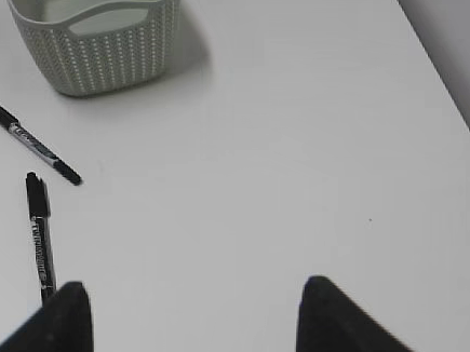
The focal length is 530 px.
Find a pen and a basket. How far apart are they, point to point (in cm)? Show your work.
Pen: at (7, 120), depth ≈ 48.6 cm
Basket: at (97, 28), depth ≈ 49.7 cm
Offset across the image ≈ 11.9 cm
Depth offset = 49.7 - 48.6 = 1.1 cm
Total distance = √(offset across the image² + depth offset²) = √(11.9² + 1.1²) = 12.0 cm
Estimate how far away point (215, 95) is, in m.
0.511
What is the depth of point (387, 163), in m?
0.454
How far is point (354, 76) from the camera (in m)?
0.523
